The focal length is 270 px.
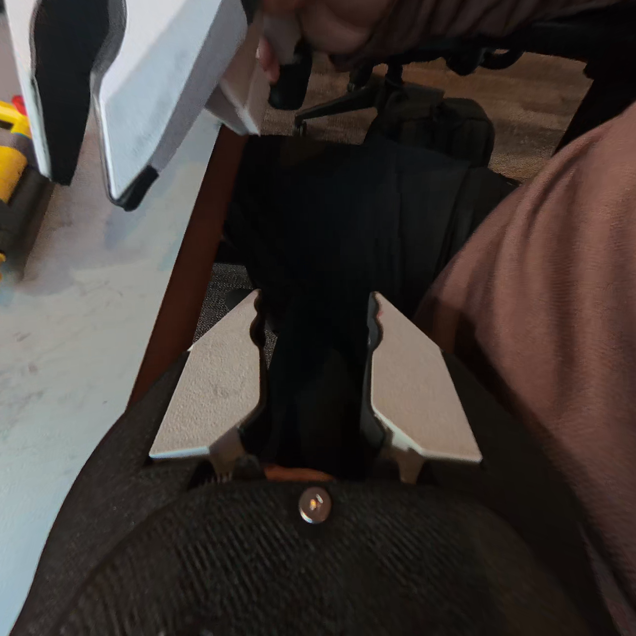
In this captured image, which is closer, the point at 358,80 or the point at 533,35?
the point at 533,35

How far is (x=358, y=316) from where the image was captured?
214 millimetres

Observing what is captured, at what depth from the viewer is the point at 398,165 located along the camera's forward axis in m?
0.242

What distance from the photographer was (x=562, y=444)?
8.6 cm

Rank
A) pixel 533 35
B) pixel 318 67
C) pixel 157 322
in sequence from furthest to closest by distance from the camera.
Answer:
pixel 318 67, pixel 533 35, pixel 157 322

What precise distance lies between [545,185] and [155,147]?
0.645 ft

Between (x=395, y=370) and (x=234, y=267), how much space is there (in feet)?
2.822

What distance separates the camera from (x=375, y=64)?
227 millimetres

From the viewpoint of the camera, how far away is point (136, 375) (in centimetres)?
9.0

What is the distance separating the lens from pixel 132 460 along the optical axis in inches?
2.37

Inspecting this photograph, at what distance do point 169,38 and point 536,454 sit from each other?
135 mm

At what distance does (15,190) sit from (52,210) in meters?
0.011

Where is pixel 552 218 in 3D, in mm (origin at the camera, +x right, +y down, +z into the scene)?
(109, -47, 124)

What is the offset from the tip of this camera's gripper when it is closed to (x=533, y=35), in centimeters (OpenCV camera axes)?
(17.8, -21.8, 6.8)

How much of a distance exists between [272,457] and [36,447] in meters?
0.129

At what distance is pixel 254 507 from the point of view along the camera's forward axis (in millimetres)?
49

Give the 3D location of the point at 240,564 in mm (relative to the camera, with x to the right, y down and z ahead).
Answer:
(-12, 39, 43)

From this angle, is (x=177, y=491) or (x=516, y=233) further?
(x=516, y=233)

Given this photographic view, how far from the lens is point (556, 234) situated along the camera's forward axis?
121 mm

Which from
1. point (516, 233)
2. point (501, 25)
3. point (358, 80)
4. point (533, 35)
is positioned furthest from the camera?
point (358, 80)

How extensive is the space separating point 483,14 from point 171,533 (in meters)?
0.312

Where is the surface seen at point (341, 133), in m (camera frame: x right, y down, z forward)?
(0.100, -0.777, 1.127)

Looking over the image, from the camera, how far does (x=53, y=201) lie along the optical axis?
11.5 centimetres

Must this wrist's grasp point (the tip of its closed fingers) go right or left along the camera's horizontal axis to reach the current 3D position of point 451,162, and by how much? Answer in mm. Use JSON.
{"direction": "right", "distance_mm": 121}

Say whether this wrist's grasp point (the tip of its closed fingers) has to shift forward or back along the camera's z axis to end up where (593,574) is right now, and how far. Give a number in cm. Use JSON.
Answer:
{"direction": "back", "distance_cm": 10.7}

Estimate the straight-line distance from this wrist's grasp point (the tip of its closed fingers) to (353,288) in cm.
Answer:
7.8

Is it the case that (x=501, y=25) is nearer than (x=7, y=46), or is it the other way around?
(x=7, y=46)
